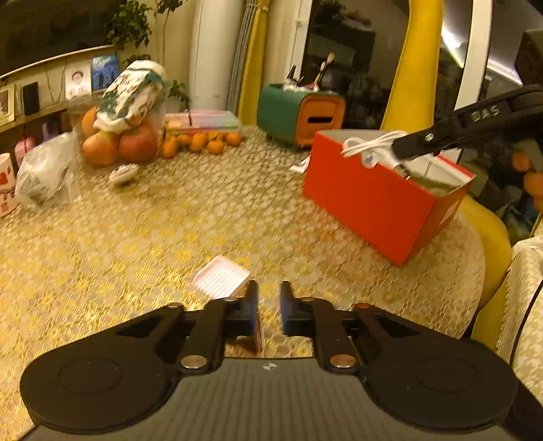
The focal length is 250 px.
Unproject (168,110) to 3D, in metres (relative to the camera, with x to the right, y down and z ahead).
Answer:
(-0.675, -0.780, 1.488)

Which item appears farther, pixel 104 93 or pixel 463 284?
pixel 104 93

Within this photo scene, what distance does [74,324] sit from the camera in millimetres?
179

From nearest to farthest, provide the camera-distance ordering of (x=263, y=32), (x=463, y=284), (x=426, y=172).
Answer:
(x=463, y=284) < (x=426, y=172) < (x=263, y=32)

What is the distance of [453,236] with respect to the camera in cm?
39.1

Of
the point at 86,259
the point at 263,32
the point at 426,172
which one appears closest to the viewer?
the point at 86,259

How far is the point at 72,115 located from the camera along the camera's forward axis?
0.34m

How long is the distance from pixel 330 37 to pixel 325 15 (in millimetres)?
212

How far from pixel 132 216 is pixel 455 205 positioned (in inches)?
20.25

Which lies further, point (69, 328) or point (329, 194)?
point (329, 194)

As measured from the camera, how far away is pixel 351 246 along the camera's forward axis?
13.03 inches

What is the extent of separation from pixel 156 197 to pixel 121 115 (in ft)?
0.61

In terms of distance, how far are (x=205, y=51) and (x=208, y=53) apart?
0.03 m

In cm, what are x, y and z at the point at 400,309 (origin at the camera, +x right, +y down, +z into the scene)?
(14.9, 9.5, 25.0)

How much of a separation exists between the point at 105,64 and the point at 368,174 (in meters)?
1.89

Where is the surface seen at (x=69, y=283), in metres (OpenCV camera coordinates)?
(-0.222, 0.064, 0.213)

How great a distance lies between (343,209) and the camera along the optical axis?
0.36 meters

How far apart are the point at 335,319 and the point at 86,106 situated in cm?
52.7

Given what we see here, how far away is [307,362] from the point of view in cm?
6.1

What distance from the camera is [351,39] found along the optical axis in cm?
169.7

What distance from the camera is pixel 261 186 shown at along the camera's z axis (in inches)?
16.97

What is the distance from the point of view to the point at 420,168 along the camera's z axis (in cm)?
48.3
